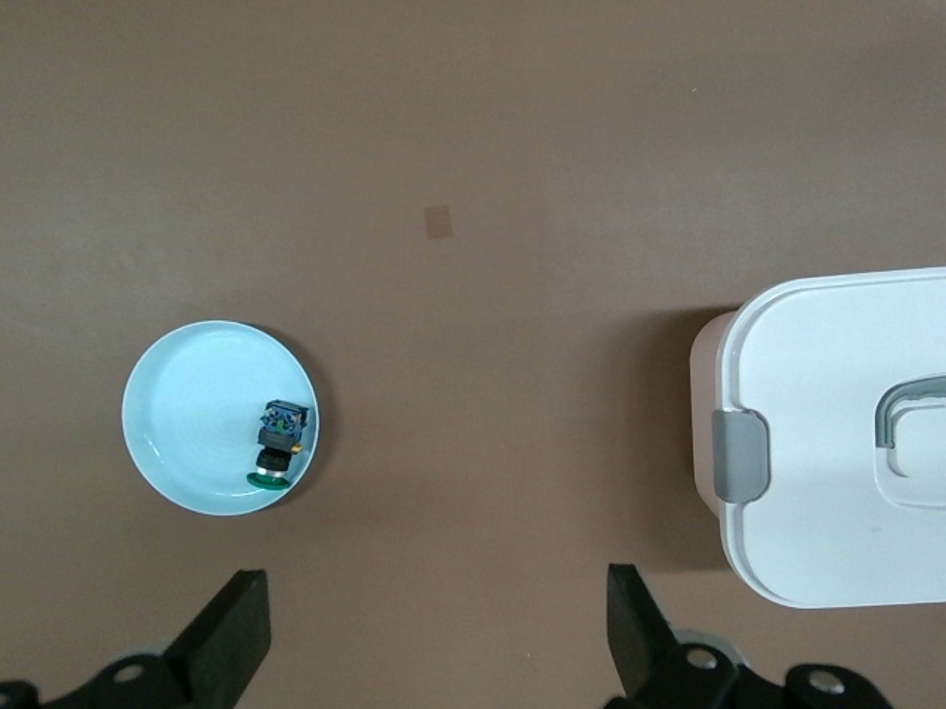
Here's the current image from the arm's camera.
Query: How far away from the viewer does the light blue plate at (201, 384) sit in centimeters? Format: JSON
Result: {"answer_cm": 55}
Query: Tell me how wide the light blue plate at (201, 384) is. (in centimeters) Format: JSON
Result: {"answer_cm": 18}
